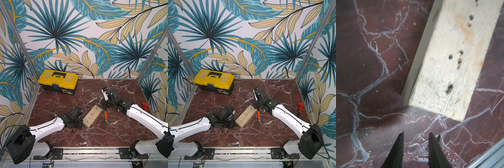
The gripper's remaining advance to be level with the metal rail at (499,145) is 7.2 centimeters.
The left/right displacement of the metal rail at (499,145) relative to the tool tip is 19.5 centimeters to the right.
